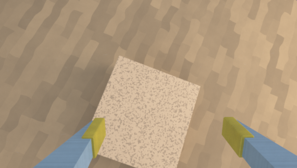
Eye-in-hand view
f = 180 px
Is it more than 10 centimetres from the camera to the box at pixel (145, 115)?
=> Yes.
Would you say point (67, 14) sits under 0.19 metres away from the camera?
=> No.
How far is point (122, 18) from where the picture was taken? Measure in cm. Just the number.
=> 46.5
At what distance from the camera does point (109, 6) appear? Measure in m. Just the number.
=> 0.467
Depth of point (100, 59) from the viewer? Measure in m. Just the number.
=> 0.437
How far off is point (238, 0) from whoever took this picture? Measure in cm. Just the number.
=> 52.1
